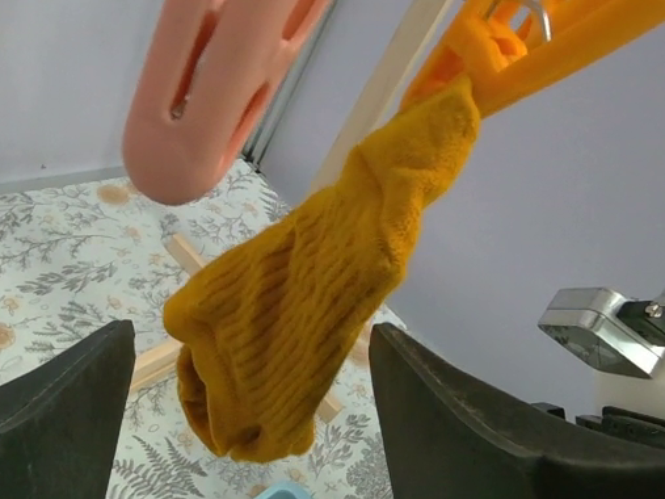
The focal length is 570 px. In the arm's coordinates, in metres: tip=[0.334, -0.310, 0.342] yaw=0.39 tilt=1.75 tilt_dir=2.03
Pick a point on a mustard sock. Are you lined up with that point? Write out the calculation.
Mustard sock: at (307, 281)
Going straight down, the gripper lands at: (252, 331)
Offset right in the picture ≈ 0.002 m
Offset up in the picture ≈ -0.009 m (measured parallel to the ground, though from here the point appears above the landing spot)
Picture right, in the arm's axes = (cos(yaw), sin(yaw)) = (cos(0.39), sin(0.39)) = (0.925, 0.380)
Picture up, in the arm's axes = (-sin(yaw), cos(yaw)) = (-0.380, 0.925)
Move = offset right × picture right + offset up × picture up = 0.002 × (0.925, 0.380) + (-0.009) × (-0.380, 0.925) = (0.005, -0.008) m
New position = tip + move = (0.334, -0.310) + (0.005, -0.008) = (0.339, -0.318) m
Distance to move = √(0.005² + (-0.008)²) = 0.009 m
Lined up (within 0.02 m)? 0.009 < 0.02, so yes
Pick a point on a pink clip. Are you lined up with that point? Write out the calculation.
Pink clip: at (227, 58)
Going straight down, the gripper lands at: (252, 331)
Offset right in the picture ≈ -0.034 m
Offset up in the picture ≈ -0.033 m (measured parallel to the ground, though from here the point appears above the landing spot)
Picture right, in the arm's axes = (cos(yaw), sin(yaw)) = (cos(0.39), sin(0.39)) = (0.925, 0.380)
Picture up, in the arm's axes = (-sin(yaw), cos(yaw)) = (-0.380, 0.925)
Move = offset right × picture right + offset up × picture up = -0.034 × (0.925, 0.380) + (-0.033) × (-0.380, 0.925) = (-0.019, -0.043) m
New position = tip + move = (0.334, -0.310) + (-0.019, -0.043) = (0.315, -0.353) m
Distance to move = √((-0.019)² + (-0.043)²) = 0.047 m
Lined up (within 0.02 m)? 0.047 ≥ 0.02, so no
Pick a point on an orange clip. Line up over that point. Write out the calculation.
Orange clip: at (568, 7)
Going straight down, the gripper lands at: (252, 331)
Offset right in the picture ≈ 0.022 m
Offset up in the picture ≈ 0.004 m
Picture right, in the arm's axes = (cos(yaw), sin(yaw)) = (cos(0.39), sin(0.39)) = (0.925, 0.380)
Picture up, in the arm's axes = (-sin(yaw), cos(yaw)) = (-0.380, 0.925)
Move = offset right × picture right + offset up × picture up = 0.022 × (0.925, 0.380) + 0.004 × (-0.380, 0.925) = (0.019, 0.012) m
New position = tip + move = (0.334, -0.310) + (0.019, 0.012) = (0.353, -0.298) m
Distance to move = √(0.019² + 0.012²) = 0.022 m
Lined up before moving (within 0.02 m)? 0.022 ≥ 0.02, so no
